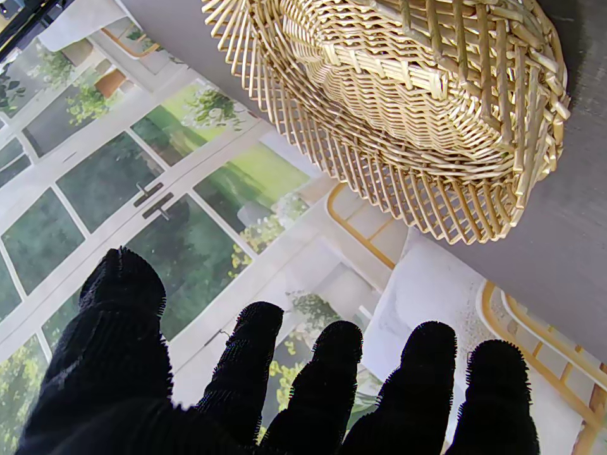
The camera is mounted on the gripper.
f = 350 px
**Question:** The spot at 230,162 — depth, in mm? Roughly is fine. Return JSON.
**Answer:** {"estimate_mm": 699}

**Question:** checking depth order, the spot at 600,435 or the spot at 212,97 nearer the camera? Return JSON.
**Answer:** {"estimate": "spot at 600,435"}

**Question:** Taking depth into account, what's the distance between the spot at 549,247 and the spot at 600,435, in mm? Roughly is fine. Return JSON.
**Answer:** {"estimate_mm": 306}

